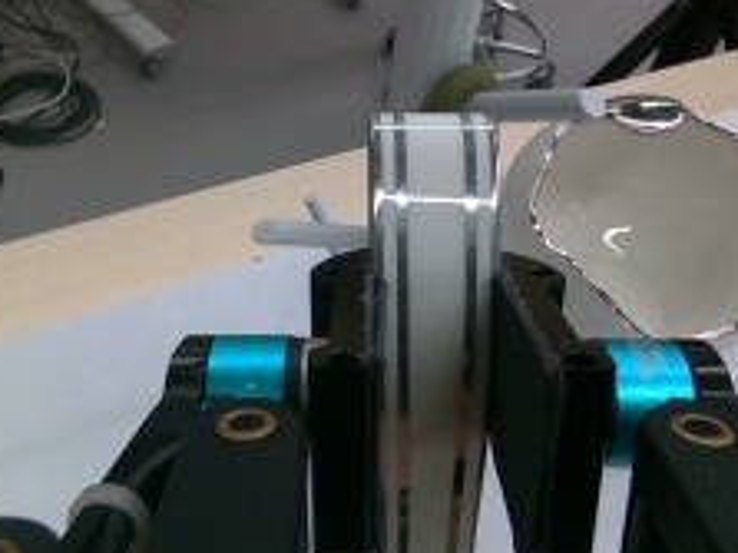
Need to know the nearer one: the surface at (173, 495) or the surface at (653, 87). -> The surface at (173, 495).
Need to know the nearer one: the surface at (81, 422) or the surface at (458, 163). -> The surface at (458, 163).
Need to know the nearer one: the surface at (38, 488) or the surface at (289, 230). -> The surface at (289, 230).
